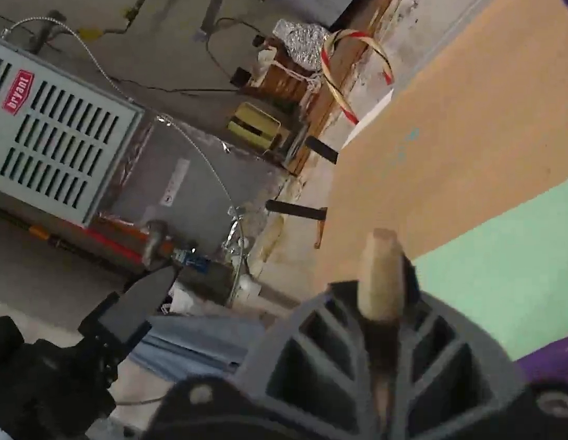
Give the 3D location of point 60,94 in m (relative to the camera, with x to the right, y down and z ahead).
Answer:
(-0.586, -0.317, 1.337)

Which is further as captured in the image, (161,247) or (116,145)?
(161,247)

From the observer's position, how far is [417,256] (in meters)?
0.361

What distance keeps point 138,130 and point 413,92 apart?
1.137 m

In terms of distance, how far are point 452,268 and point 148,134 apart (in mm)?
1365

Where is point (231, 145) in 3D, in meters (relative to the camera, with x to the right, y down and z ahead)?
(-0.180, -0.241, 1.683)

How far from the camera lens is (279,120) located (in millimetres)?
1696

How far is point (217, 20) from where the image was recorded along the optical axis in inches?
79.52

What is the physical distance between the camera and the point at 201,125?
2.081 metres

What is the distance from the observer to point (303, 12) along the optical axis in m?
1.694

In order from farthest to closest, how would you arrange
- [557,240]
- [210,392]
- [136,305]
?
[136,305], [557,240], [210,392]

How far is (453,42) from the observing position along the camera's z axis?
1.443 feet

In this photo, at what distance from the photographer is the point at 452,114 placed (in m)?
0.396

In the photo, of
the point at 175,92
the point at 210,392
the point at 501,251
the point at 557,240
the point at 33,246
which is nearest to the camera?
the point at 210,392

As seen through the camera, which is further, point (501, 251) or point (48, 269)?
point (48, 269)

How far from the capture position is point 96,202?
55.54 inches

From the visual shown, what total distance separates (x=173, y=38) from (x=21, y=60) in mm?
834

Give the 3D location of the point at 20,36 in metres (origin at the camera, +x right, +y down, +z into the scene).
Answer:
(-0.728, -0.483, 1.366)

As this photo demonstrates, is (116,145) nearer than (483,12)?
No

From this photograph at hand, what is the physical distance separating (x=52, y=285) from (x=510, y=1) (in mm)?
1596

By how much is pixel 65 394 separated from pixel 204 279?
49.70 inches

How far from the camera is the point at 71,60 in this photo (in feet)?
4.598

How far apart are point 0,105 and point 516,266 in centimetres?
139.0
